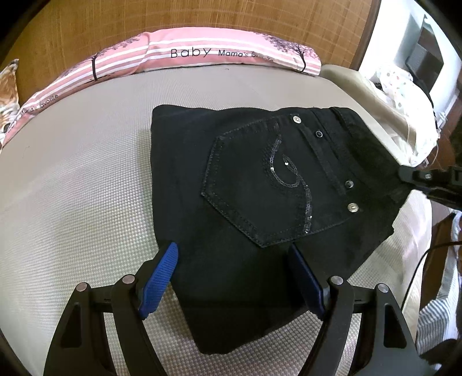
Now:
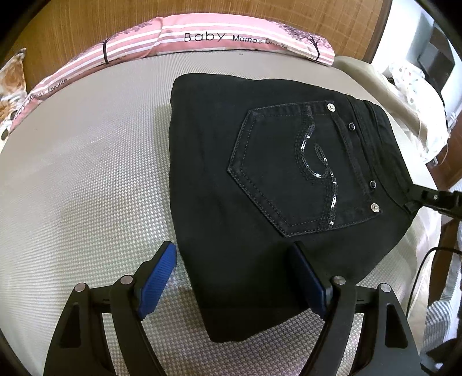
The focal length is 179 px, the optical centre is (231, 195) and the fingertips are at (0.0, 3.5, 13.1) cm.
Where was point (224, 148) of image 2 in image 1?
[196, 174]
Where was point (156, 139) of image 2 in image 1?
[141, 163]
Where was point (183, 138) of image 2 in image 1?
[159, 168]
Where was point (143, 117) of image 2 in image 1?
[129, 140]
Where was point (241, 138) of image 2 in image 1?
[211, 163]
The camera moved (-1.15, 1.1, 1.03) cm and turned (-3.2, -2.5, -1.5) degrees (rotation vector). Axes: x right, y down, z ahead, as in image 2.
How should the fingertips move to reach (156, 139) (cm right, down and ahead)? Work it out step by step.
Same point in image 1: (141, 163)
Lens distortion: too large to triangulate
Depth by eye ≈ 17.3 cm
Right of the camera ≈ -8.0 cm
Down from the camera ≈ -5.9 cm
From the fingertips = (right, down, depth) - fingertips = (-8.0, -5.9, 17.3) - (0.0, 3.5, 13.1) = (-8.0, -9.4, 4.2) cm
Would closing now pinch that exact spot? no
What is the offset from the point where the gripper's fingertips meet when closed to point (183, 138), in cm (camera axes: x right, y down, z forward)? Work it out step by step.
Same point in image 1: (159, 168)
Lens distortion: too large to triangulate
Depth by eye ≈ 13.7 cm
Right of the camera ≈ -3.9 cm
Down from the camera ≈ -4.7 cm
From the fingertips = (right, down, depth) - fingertips = (-3.9, -4.7, 13.7) - (0.0, 3.5, 13.1) = (-3.9, -8.2, 0.6) cm
Would closing now pinch that exact spot? no
